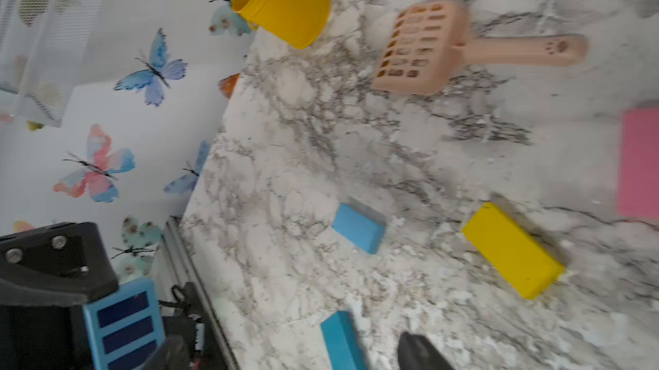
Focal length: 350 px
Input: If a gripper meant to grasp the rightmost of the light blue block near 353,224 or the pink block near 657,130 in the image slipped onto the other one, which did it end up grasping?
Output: The light blue block
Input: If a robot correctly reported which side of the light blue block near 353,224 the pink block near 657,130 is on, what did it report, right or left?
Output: Right
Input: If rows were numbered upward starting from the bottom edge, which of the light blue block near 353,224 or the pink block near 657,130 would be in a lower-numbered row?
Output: The light blue block
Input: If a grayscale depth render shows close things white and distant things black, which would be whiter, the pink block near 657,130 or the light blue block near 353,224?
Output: The pink block
